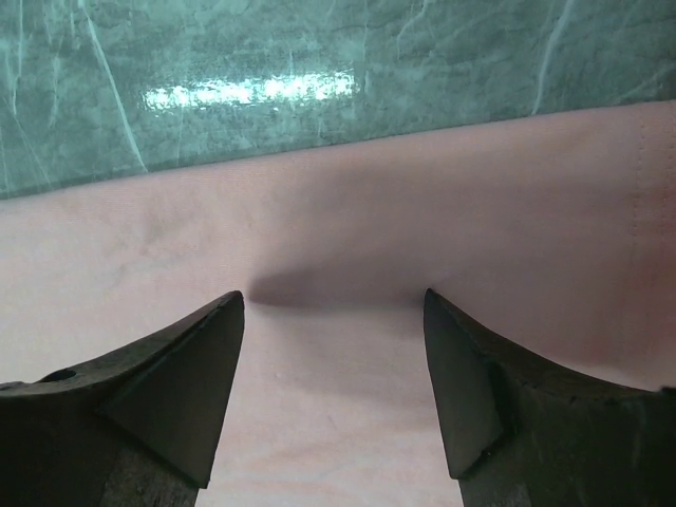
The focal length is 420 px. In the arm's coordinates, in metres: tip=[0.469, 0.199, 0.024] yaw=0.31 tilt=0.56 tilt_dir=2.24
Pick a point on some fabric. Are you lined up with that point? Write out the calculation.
Fabric: at (539, 221)
Going straight down, the gripper lands at: (336, 294)
Gap right in the picture ≈ 0.067 m
Gap up in the picture ≈ 0.032 m
Picture right, in the arm's axes = (cos(yaw), sin(yaw)) = (cos(0.31), sin(0.31)) = (0.952, 0.305)
Picture up, in the arm's axes = (-sin(yaw), cos(yaw)) = (-0.305, 0.952)
Move = gap right · picture right + gap up · picture up = 0.067 · (0.952, 0.305) + 0.032 · (-0.305, 0.952) = (0.054, 0.051) m
Goal = tip + move = (0.469, 0.199) + (0.054, 0.051) = (0.523, 0.250) m
Distance to move = √(0.054² + 0.051²) = 0.074 m
Lined up (within 0.02 m)? 0.074 ≥ 0.02, so no
